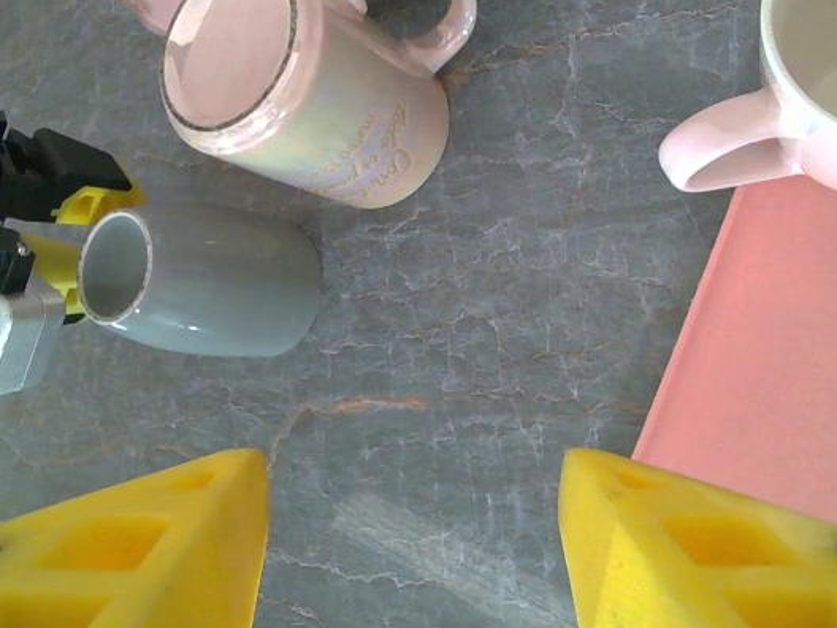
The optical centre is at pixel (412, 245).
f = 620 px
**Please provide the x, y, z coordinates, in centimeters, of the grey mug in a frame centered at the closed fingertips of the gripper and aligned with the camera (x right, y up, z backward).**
[-9.5, 1.9, -18.3]

